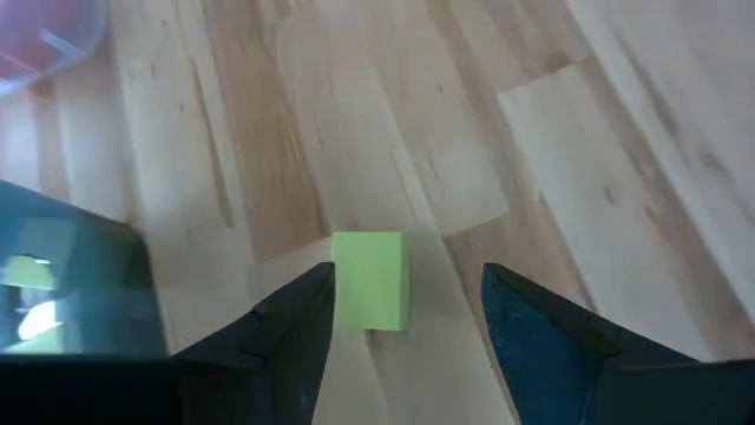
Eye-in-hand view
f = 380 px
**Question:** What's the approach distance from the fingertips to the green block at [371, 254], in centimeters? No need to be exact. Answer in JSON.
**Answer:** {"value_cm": 4}

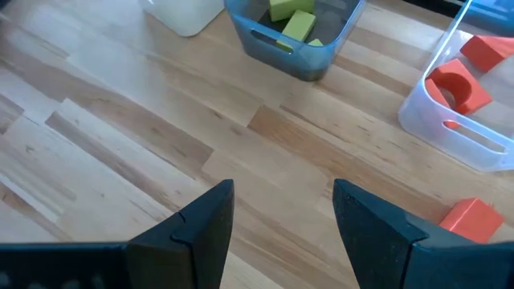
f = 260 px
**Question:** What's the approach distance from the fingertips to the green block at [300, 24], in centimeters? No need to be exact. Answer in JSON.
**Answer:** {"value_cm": 28}

